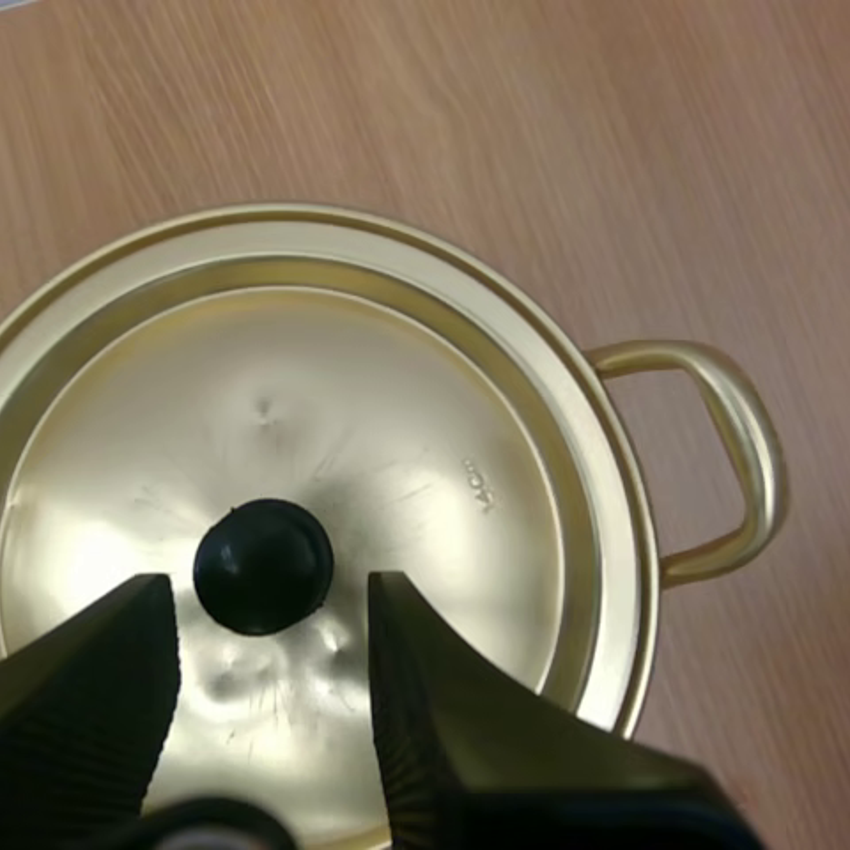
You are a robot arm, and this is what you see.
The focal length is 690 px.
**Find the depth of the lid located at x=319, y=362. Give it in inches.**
Looks like 6.4 inches.

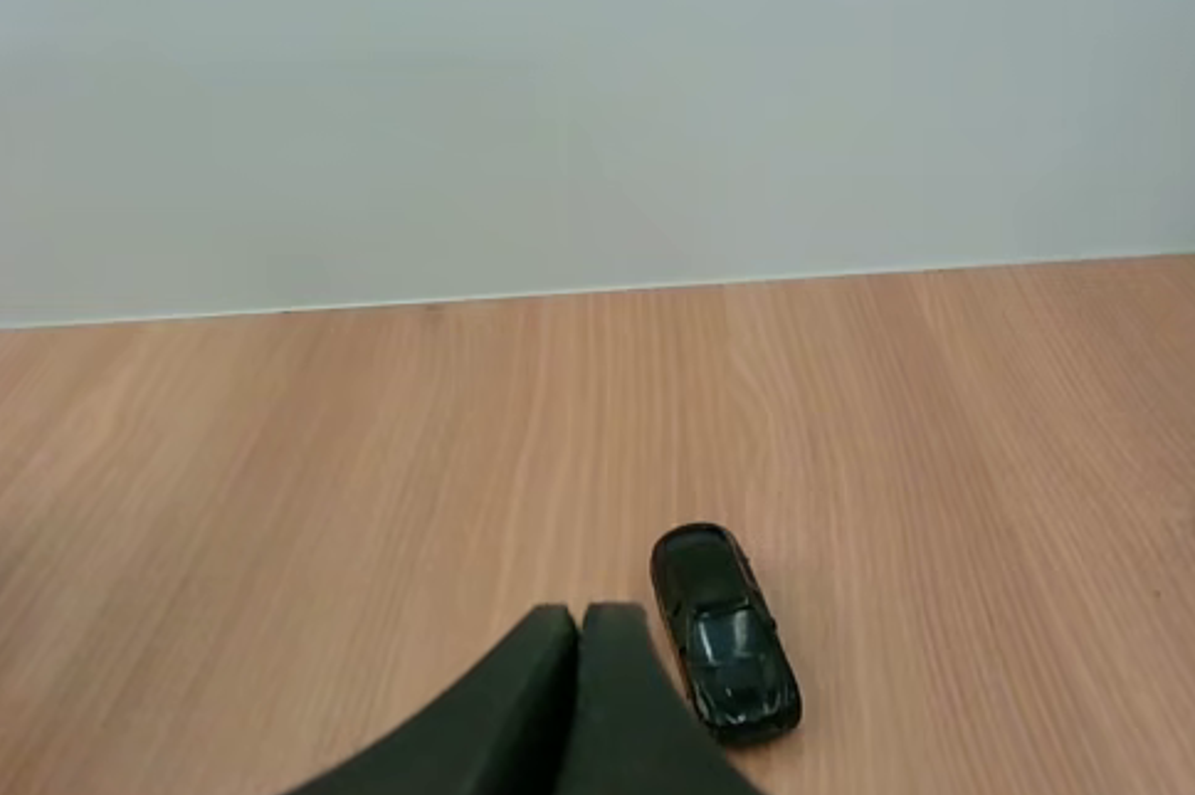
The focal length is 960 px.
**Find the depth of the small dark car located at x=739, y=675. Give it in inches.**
Looks like 9.6 inches.

